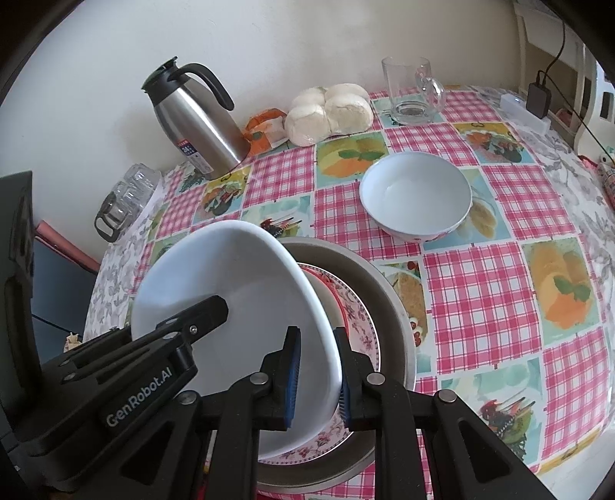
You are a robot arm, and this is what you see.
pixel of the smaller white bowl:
(417,192)
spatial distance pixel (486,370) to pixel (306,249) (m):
0.207
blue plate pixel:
not in frame
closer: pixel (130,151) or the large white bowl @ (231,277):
large white bowl @ (231,277)
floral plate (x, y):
(361,327)
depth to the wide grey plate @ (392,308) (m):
0.168
